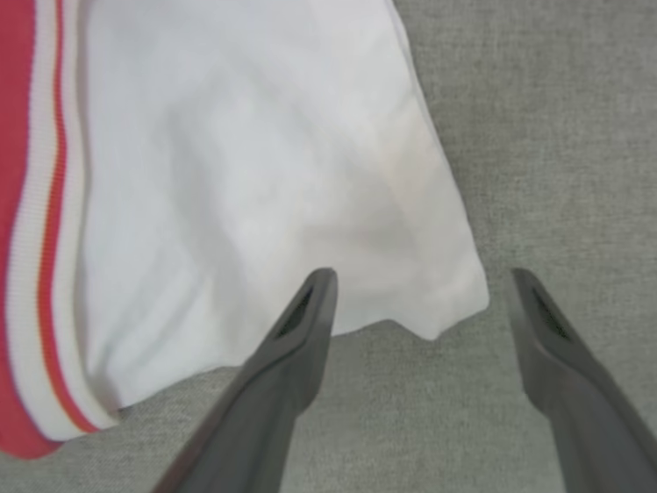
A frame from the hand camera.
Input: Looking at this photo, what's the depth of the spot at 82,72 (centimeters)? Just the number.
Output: 12.8
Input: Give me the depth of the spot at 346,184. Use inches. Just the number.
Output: 5.0
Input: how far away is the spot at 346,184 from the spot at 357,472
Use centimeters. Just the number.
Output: 9.3
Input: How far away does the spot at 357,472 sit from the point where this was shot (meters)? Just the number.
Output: 0.141
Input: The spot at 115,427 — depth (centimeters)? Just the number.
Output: 14.2
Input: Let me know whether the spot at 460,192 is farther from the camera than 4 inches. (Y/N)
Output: Y
